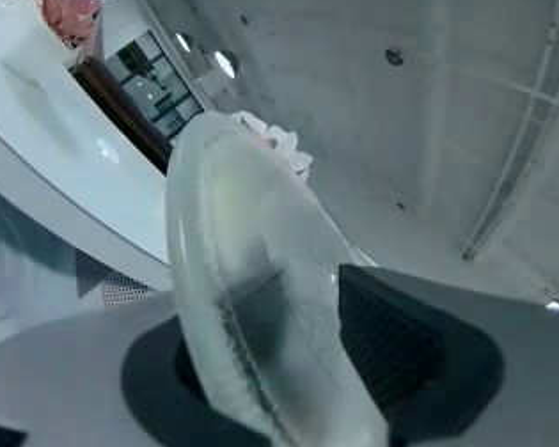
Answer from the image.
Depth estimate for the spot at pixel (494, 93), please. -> 159.7 centimetres or so.
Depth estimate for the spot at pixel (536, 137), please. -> 159.8 centimetres or so.
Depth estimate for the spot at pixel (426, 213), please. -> 378.1 centimetres or so.
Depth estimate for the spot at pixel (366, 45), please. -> 214.3 centimetres or so.
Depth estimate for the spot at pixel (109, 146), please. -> 28.4 centimetres or so.
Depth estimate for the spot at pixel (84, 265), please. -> 32.6 centimetres or so.
